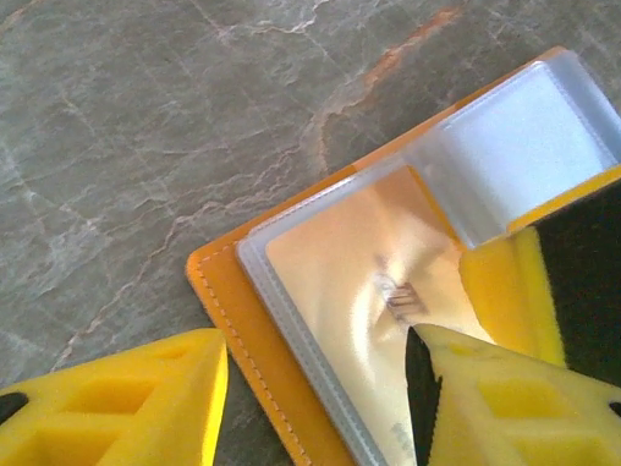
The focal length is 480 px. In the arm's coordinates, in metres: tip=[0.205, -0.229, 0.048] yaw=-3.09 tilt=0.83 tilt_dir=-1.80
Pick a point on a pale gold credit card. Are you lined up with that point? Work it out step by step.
Pale gold credit card: pixel (366, 269)
Going straight down, the gripper lands at: (273, 349)
Gap right in the image ~ 0.025 m
Gap up in the image ~ 0.021 m
Image right, in the arm's axes = (cos(yaw), sin(yaw)) = (cos(-3.09), sin(-3.09)) = (-0.999, -0.052)
Image up, in the arm's axes = (-sin(yaw), cos(yaw)) = (0.052, -0.999)
Move = gap right * image right + gap up * image up = 0.025 * (-0.999, -0.052) + 0.021 * (0.052, -0.999) = (-0.024, -0.022) m
New position = tip + move = (0.205, -0.229) + (-0.024, -0.022) = (0.181, -0.251) m
Length of the move = sqrt((-0.024)**2 + (-0.022)**2) = 0.033 m
Lined up (within 0.02 m)? 0.033 >= 0.02, so no
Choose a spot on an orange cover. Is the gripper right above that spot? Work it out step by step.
Orange cover: pixel (268, 365)
Going straight down, the gripper lands at: (273, 349)
Gap right in the image ~ -0.001 m
Gap up in the image ~ -0.004 m
Image right, in the arm's axes = (cos(yaw), sin(yaw)) = (cos(-3.09), sin(-3.09)) = (-0.999, -0.052)
Image up, in the arm's axes = (-sin(yaw), cos(yaw)) = (0.052, -0.999)
Move = gap right * image right + gap up * image up = -0.001 * (-0.999, -0.052) + (-0.004) * (0.052, -0.999) = (0.001, 0.004) m
New position = tip + move = (0.205, -0.229) + (0.001, 0.004) = (0.206, -0.225) m
Length of the move = sqrt(0.001**2 + 0.004**2) = 0.004 m
Lined up (within 0.02 m)? 0.004 < 0.02, so yes
